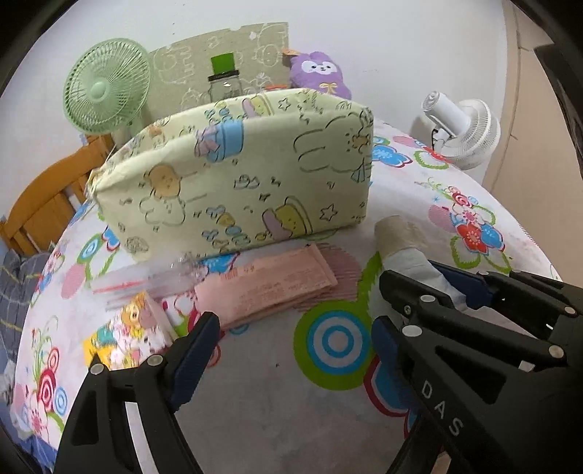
From this vantage point, how far off is the pink packet? Use inches. A rough figure will do. Write n/a for anything that's not in the picture. 6in
Tell which is farther away: pixel (x=269, y=162) or the white fan. Write n/a for anything that's not in the picture. The white fan
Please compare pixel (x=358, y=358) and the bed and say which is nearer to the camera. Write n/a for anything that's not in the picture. n/a
Does the camera see pixel (x=305, y=399) from a shorter distance than the purple plush? Write n/a for anything that's not in the picture. Yes
What distance separates pixel (x=259, y=306) from pixel (x=157, y=420)? Use inches. A rough figure will do. 4in
